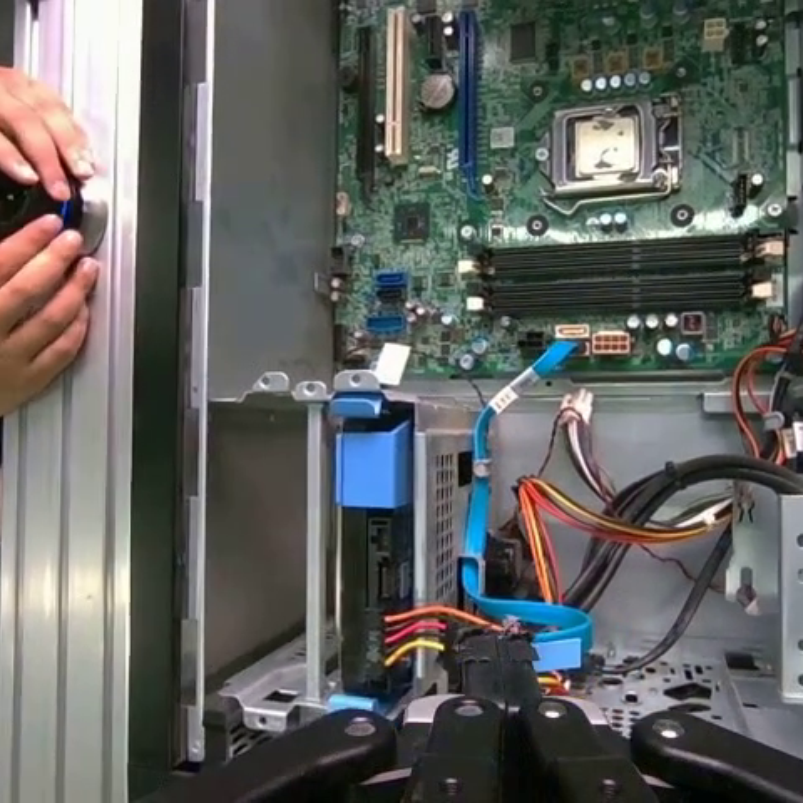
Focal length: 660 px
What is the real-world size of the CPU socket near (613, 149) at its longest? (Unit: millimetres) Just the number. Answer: 72
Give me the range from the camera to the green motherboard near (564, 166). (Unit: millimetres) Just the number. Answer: 357
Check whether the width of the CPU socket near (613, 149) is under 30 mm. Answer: no
